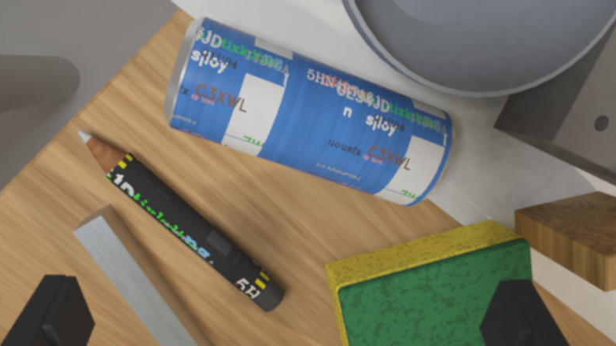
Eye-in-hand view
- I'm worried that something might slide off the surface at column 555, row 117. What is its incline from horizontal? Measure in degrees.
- 90 deg.
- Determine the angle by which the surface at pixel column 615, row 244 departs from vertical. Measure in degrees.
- 0 deg.
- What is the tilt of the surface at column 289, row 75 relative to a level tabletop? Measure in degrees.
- 34 deg.
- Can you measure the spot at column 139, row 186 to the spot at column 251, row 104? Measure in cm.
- 7.9 cm.
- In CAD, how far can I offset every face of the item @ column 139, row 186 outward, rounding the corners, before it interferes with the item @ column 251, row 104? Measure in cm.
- 3.0 cm.
